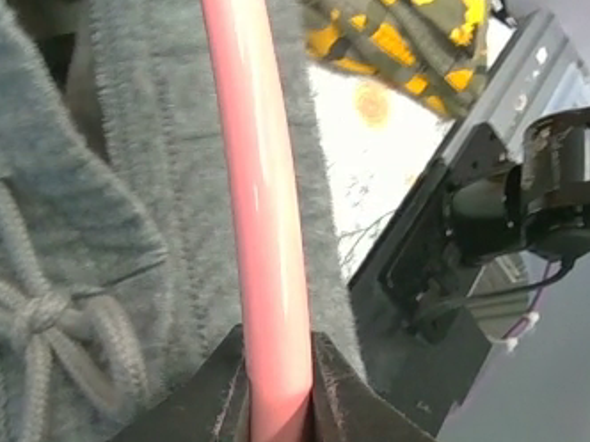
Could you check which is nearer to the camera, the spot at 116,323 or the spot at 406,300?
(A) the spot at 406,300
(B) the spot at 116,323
(B) the spot at 116,323

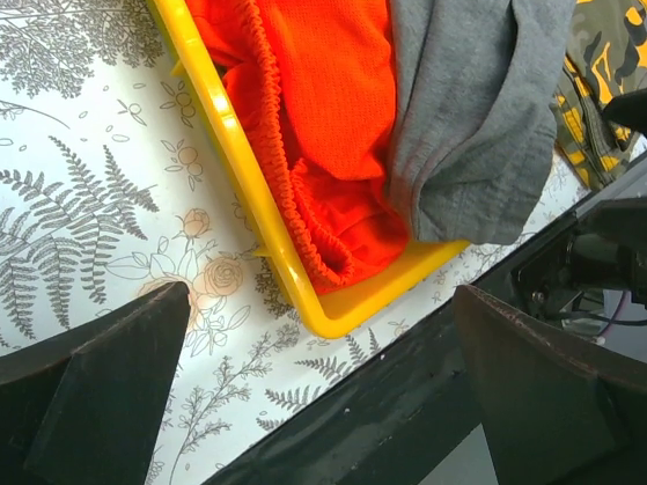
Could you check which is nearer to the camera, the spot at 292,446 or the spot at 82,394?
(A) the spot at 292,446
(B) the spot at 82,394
(B) the spot at 82,394

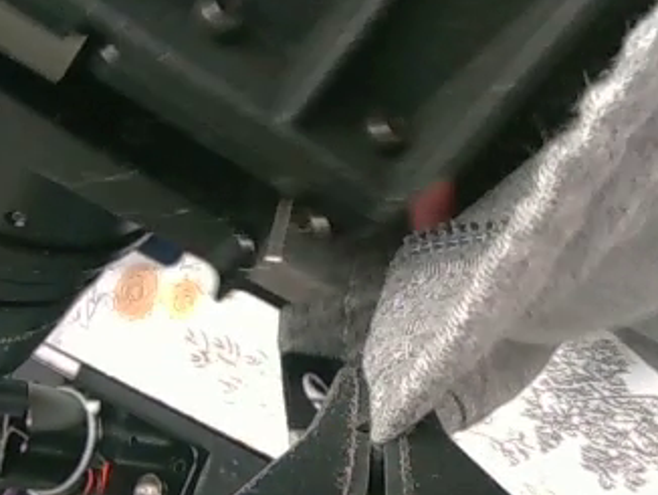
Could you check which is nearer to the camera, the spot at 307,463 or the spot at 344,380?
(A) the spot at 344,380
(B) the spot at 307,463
(B) the spot at 307,463

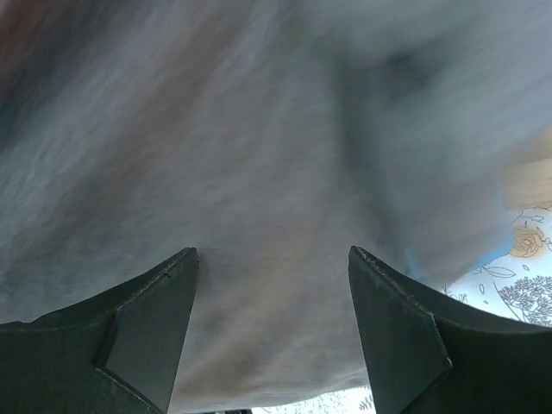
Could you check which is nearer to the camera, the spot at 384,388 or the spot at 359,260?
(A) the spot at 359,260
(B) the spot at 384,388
(B) the spot at 384,388

